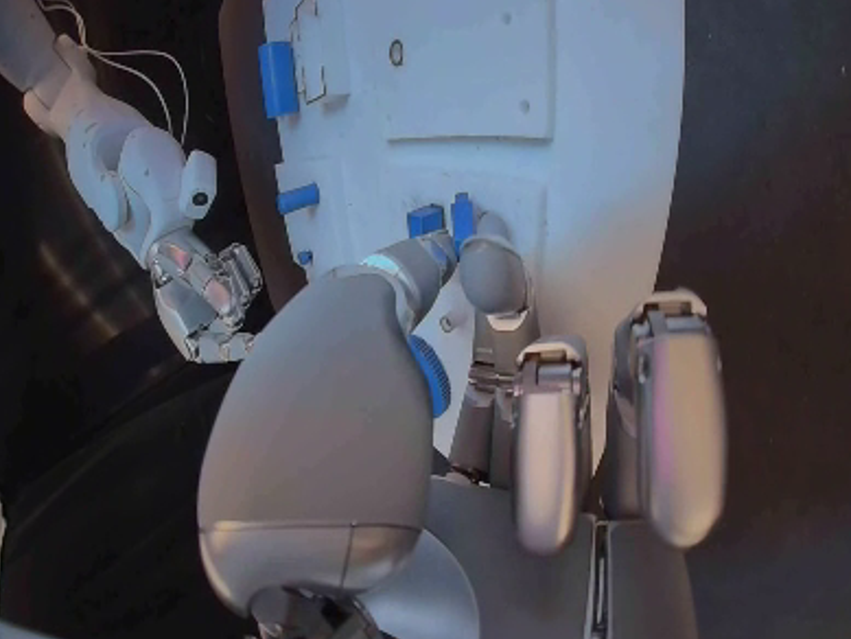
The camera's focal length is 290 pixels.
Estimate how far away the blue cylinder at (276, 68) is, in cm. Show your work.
True span ≈ 6.3 cm
Opposite edges: (274, 41), (282, 118)
Apparent span = sqrt((282 - 274)^2 + (118 - 41)^2) = 77 px
Depth = focal length * true span / apparent span = 290 * 6.3 / 77 = 23.7 cm
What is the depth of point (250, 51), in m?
0.320
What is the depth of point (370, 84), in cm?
17.5
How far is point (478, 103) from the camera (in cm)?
12.3
